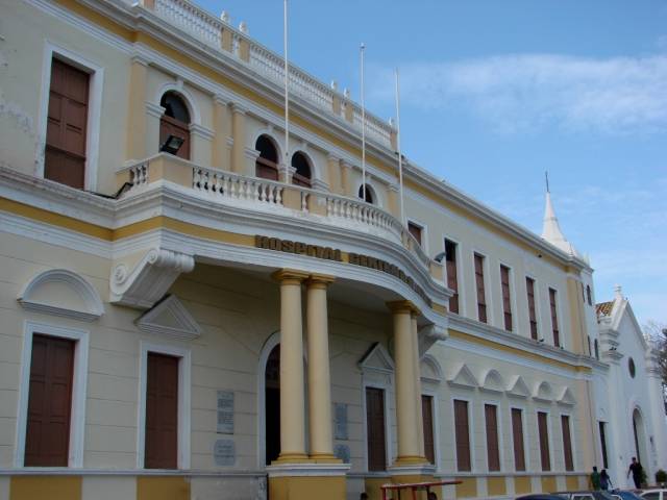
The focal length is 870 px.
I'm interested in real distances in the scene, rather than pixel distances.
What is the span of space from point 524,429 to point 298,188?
15379mm

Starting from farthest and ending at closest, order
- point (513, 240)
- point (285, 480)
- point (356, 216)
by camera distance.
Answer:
point (513, 240) → point (356, 216) → point (285, 480)

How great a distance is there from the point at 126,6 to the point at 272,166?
475 centimetres

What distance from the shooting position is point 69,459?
13.6 meters

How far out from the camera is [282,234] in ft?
52.2

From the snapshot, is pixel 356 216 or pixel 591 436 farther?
pixel 591 436

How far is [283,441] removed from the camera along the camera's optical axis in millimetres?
15086

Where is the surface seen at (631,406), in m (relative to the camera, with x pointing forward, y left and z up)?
(37.78, -12.87, -6.78)

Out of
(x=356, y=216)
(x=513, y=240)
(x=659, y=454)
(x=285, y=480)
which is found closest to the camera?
(x=285, y=480)

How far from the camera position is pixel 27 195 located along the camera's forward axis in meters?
13.8

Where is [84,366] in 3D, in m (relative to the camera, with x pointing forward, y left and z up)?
(14.09, 4.01, -1.87)

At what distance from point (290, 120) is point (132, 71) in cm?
441

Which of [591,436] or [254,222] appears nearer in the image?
[254,222]

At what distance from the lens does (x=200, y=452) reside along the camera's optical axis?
1572 centimetres

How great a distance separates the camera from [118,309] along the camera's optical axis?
14.9m

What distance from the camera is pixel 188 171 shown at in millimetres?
15133

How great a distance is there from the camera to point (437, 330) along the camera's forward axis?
21266mm

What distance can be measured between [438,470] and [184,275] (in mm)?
10294

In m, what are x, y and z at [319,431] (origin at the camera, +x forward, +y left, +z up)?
(15.45, 0.25, -3.21)

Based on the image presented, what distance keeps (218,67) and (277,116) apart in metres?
2.01

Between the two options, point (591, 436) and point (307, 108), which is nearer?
point (307, 108)

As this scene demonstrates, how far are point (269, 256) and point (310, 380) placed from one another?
2.36 meters

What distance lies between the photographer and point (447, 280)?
85.8ft
